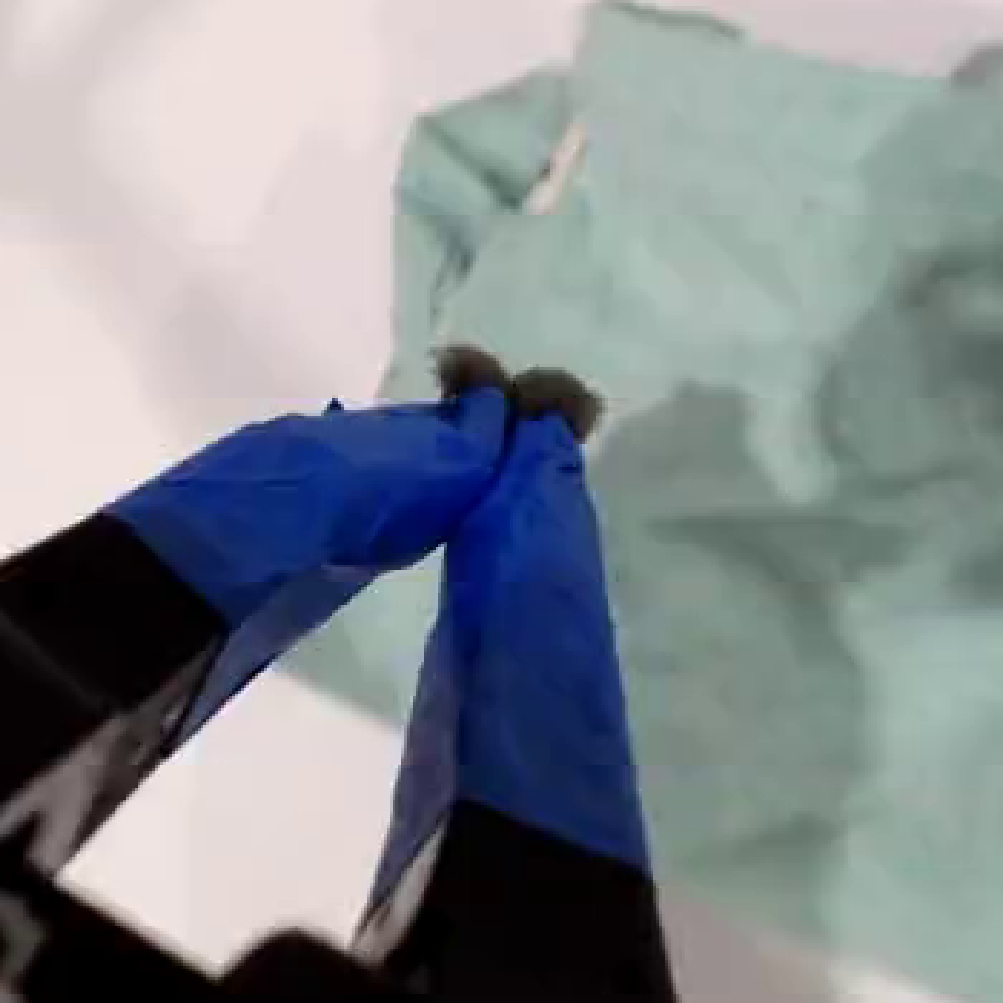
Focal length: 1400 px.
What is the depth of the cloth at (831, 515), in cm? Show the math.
Actual size ≈ 18.3 cm
Edge pixels: (734, 910), (940, 81)
Apparent size = sqrt((940 - 734)^2 + (910 - 81)^2) = 854 px
Depth = focal length * actual size / apparent size = 1400 * 18.3 / 854 = 30.0 cm
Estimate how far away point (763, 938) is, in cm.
29.9
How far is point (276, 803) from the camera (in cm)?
35.6
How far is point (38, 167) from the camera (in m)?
0.430
